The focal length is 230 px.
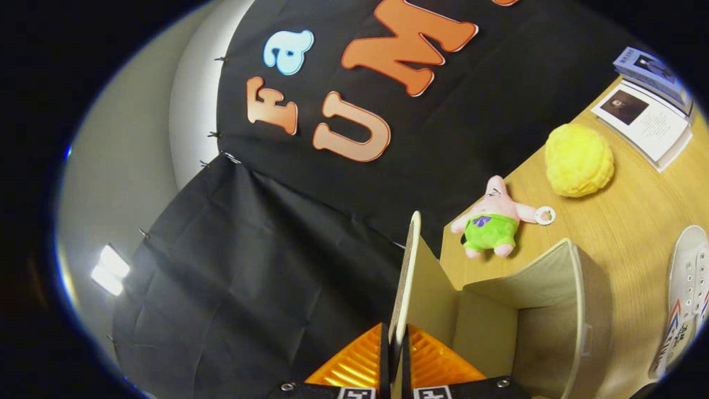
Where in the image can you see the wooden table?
(642, 219)

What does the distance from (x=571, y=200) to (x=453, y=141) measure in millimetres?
452

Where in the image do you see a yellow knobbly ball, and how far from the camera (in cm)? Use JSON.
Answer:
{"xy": [580, 161], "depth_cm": 24.8}

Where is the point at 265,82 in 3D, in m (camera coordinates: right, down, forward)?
(-0.394, -0.571, 0.811)

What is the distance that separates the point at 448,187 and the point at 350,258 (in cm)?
54.5

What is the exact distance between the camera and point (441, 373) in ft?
0.222

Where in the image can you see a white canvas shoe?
(689,284)

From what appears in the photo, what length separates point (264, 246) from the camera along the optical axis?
93.3 centimetres

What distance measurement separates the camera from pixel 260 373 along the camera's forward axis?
22.85 inches

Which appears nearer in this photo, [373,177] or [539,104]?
[539,104]

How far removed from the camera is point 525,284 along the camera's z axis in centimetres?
22.1

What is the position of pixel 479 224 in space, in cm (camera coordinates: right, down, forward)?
(26.7, 5.8, 44.5)

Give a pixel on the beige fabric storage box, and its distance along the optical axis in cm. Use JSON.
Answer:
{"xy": [564, 318], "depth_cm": 19.2}

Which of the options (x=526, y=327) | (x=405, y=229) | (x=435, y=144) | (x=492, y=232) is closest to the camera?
(x=526, y=327)

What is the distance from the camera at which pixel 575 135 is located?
264 millimetres

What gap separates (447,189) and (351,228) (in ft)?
1.568

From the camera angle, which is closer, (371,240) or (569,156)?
(569,156)

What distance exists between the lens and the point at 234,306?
0.751 metres

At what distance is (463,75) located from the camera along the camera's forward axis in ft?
1.743

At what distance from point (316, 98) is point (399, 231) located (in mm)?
793

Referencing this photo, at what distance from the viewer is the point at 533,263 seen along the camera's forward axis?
0.191 meters
